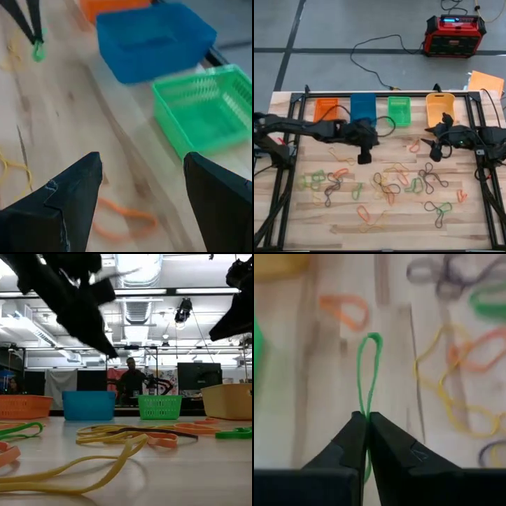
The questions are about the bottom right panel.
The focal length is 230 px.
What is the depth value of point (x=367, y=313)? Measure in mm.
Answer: 284
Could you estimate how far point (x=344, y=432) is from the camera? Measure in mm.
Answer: 80
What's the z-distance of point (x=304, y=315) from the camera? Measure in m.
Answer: 0.285
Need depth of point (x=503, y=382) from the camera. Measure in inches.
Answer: 9.8
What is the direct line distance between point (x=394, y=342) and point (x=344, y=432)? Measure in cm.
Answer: 19.9
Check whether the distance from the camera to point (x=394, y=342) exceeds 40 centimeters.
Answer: No.
